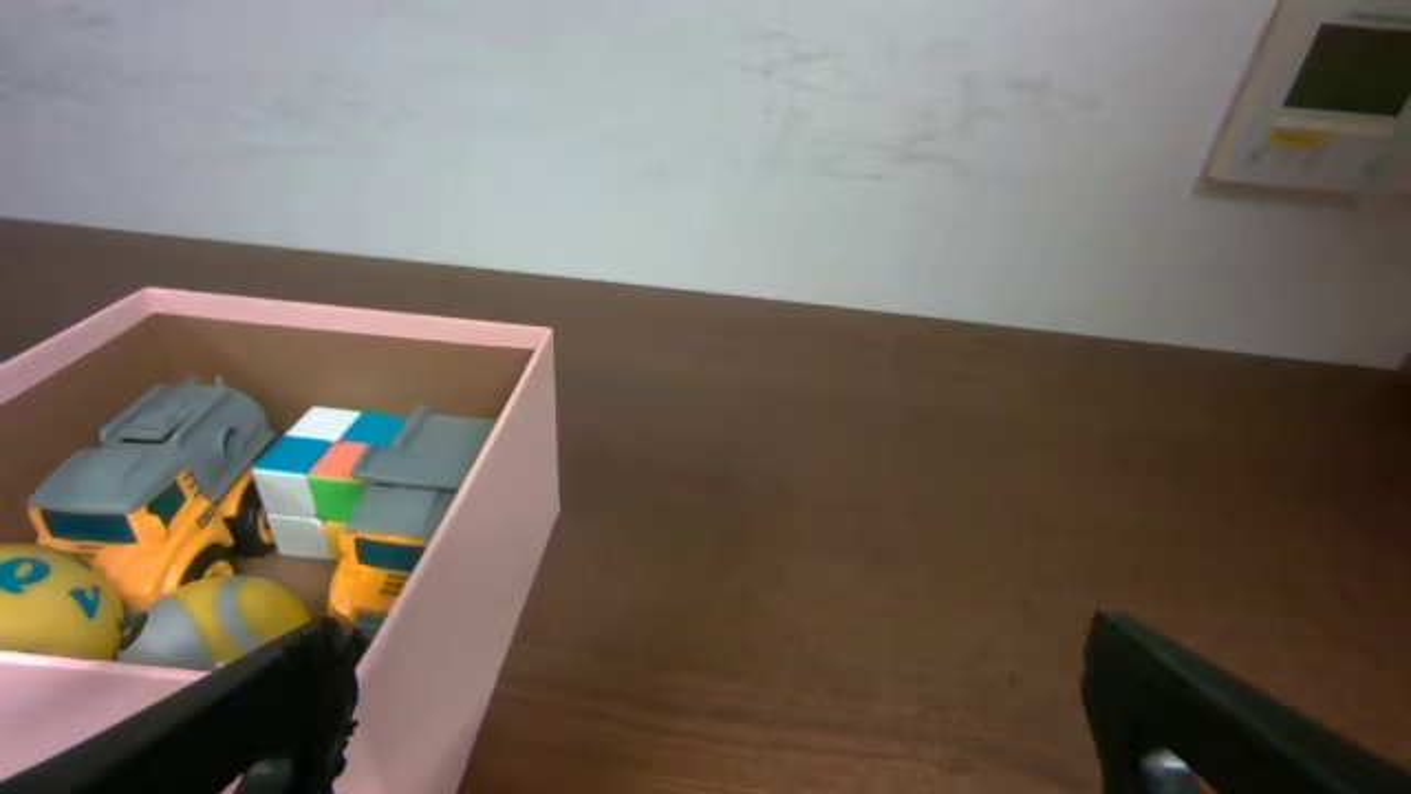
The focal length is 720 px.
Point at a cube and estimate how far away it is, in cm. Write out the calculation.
Pixel: (336, 488)
Edges: (332, 518), (340, 441)
Size in the image = √((340 - 332)² + (518 - 441)²) = 77 px
Actual size ≈ 3.3 cm
Depth = focal length × actual size / size in the image = 720 × 3.3 / 77 = 30.9 cm
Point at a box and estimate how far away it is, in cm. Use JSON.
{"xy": [305, 353], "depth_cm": 33.0}
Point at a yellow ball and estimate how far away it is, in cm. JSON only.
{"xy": [60, 607], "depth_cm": 21.7}
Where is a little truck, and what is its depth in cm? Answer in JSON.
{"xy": [148, 508], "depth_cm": 26.2}
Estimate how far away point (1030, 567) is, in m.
0.362
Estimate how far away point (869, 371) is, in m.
0.523
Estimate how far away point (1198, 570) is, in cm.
37.0
